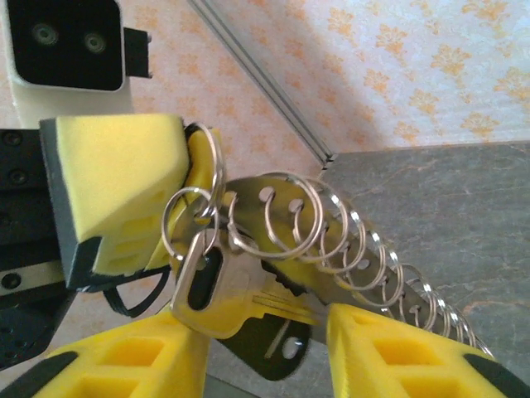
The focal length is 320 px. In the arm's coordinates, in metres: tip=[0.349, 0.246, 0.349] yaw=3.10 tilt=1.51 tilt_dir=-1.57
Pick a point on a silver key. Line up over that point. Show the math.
Silver key: pixel (224, 290)
Where the gripper would land: (269, 318)
Gap right in the picture ≈ 0.000 m
Gap up in the picture ≈ -0.004 m
Picture right, in the arm's axes = (cos(yaw), sin(yaw)) = (cos(3.10), sin(3.10)) = (-0.999, 0.042)
Picture up, in the arm's axes = (-sin(yaw), cos(yaw)) = (-0.042, -0.999)
Move = gap right · picture right + gap up · picture up = 0.000 · (-0.999, 0.042) + (-0.004) · (-0.042, -0.999) = (0.000, 0.004) m
New position = tip + move = (0.349, 0.246) + (0.000, 0.004) = (0.349, 0.250) m
Distance to move = √(0.000² + 0.004²) = 0.004 m
Lined up before moving (within 0.02 m)? 0.004 < 0.02, so yes
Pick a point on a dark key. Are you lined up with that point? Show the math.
Dark key: pixel (269, 348)
Where the gripper would land: (269, 318)
Gap right in the picture ≈ -0.006 m
Gap up in the picture ≈ -0.004 m
Picture right, in the arm's axes = (cos(yaw), sin(yaw)) = (cos(3.10), sin(3.10)) = (-0.999, 0.042)
Picture up, in the arm's axes = (-sin(yaw), cos(yaw)) = (-0.042, -0.999)
Move = gap right · picture right + gap up · picture up = -0.006 · (-0.999, 0.042) + (-0.004) · (-0.042, -0.999) = (0.006, 0.004) m
New position = tip + move = (0.349, 0.246) + (0.006, 0.004) = (0.355, 0.250) m
Distance to move = √(0.006² + 0.004²) = 0.007 m
Lined up (within 0.02 m)? 0.007 < 0.02, so yes
